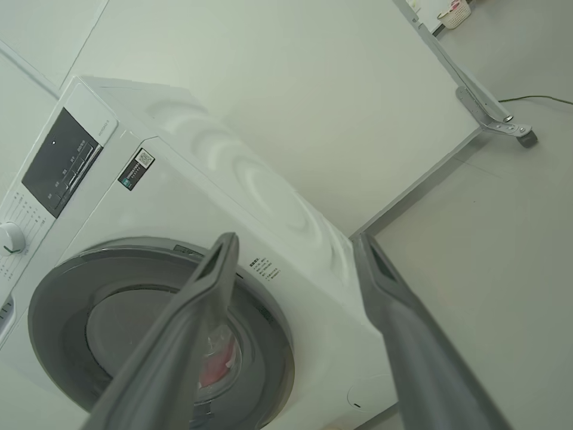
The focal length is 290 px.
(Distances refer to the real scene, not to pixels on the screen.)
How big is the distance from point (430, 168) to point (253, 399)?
0.86 m

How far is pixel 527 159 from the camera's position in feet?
2.46

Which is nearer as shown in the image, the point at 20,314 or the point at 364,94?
the point at 20,314

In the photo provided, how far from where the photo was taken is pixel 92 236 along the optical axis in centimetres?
38.3

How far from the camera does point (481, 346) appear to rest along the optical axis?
0.50 metres

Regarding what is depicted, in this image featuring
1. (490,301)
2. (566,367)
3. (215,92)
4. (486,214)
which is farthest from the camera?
(215,92)

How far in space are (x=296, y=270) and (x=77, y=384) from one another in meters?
0.48

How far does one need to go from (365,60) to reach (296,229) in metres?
0.62

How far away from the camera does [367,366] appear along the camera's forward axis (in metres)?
0.51

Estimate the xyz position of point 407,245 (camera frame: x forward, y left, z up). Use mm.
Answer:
(887, -369, -94)

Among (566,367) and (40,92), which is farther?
(40,92)

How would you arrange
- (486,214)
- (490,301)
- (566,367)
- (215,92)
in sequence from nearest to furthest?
1. (566,367)
2. (490,301)
3. (486,214)
4. (215,92)

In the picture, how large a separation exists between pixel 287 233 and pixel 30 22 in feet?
3.10

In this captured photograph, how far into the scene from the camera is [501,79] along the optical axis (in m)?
1.15

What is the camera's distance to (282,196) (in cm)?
67.1

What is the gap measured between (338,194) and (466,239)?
41.6cm

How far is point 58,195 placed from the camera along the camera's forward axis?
0.35m

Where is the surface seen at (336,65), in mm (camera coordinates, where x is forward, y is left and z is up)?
(899, -148, 443)

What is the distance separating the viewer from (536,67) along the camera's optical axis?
1003mm

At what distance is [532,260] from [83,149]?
756 mm

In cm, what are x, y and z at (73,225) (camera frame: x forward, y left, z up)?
(36.9, 27.5, -1.3)

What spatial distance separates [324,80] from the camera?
0.91 metres

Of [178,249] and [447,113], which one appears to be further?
[447,113]
